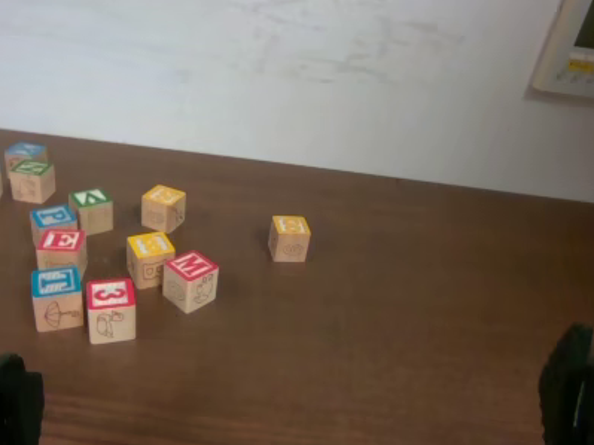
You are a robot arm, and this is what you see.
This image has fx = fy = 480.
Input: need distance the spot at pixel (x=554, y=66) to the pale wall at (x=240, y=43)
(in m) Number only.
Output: 0.369
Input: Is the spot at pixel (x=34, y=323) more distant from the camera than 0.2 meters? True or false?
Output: true
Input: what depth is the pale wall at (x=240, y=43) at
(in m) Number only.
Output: 0.551
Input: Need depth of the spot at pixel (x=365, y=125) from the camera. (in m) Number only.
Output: 0.612
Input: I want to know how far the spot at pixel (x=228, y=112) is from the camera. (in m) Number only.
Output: 0.592
